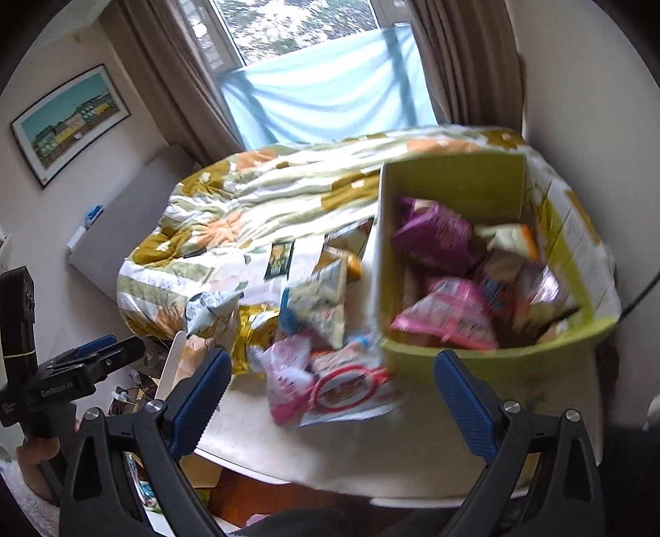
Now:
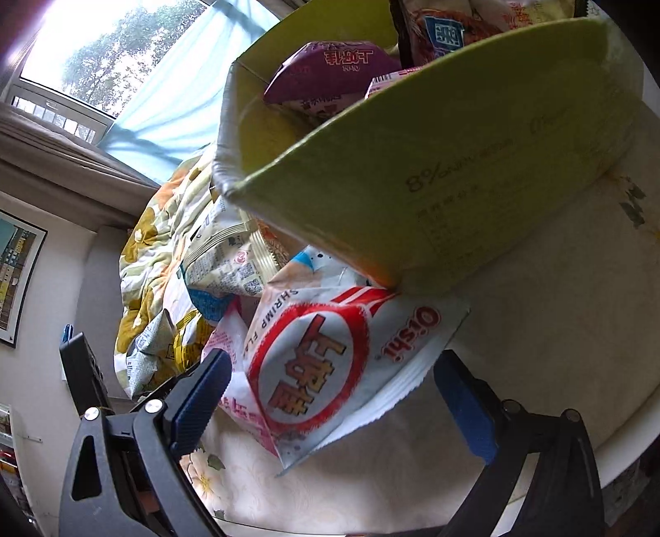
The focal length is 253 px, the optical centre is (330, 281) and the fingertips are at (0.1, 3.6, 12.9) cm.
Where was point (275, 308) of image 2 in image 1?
[349, 360]
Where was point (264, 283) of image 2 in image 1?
[334, 337]
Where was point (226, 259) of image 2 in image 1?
[319, 310]
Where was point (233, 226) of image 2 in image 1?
[331, 294]
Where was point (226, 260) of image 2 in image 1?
[319, 311]
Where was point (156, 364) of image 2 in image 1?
[213, 322]
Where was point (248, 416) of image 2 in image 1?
[292, 392]
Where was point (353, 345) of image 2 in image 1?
[370, 389]
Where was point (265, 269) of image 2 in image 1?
[338, 330]
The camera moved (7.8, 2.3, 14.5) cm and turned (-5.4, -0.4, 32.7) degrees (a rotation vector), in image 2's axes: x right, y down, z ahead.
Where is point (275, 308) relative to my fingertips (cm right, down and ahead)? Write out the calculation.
Match in image 1: (349, 360)
Lens distortion: small
Without the rotation = (349, 360) rotated by (5.4, 0.4, -32.7) degrees = (383, 313)
Parallax in x = 383 - 275 = 108 px
Pixels from centre = 383 - 330 = 53 px
Depth = (focal length * move right - pixels from centre * move ahead) / parallax = (253 * 7.8 - 53 * 14.5) / 108 = (1973.4 - 768.5) / 108 = 1204.9 / 108 = 11.2 cm
Right of the camera = (x - centre x) * depth / focal length = (275 - 330) * 11.2 / 253 = -2.4 cm
Down from the camera = (y - centre y) * depth / focal length = (308 - 281) * 11.2 / 253 = 1.2 cm
From the fingertips = (right, down, depth) - fingertips = (-2.4, 1.2, 11.2) - (0.1, 3.6, 12.9) = (-2.5, -2.4, -1.7) cm
Between the fingers? no
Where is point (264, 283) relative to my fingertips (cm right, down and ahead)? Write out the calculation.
Match in image 1: (334, 337)
Lens distortion: small
Without the rotation = (334, 337) rotated by (5.4, 0.4, -32.7) degrees = (358, 302)
Parallax in x = 358 - 264 = 94 px
Pixels from centre = 358 - 330 = 28 px
Depth = (focal length * move right - pixels from centre * move ahead) / parallax = (253 * 7.8 - 28 * 14.5) / 94 = (1973.4 - 406) / 94 = 1567.4 / 94 = 16.7 cm
Right of the camera ~ -4.5 cm
Down from the camera ~ 0.2 cm
From the fingertips = (right, down, depth) - fingertips = (-4.5, 0.2, 16.7) - (0.1, 3.6, 12.9) = (-4.6, -3.4, 3.8) cm
Between the fingers? no
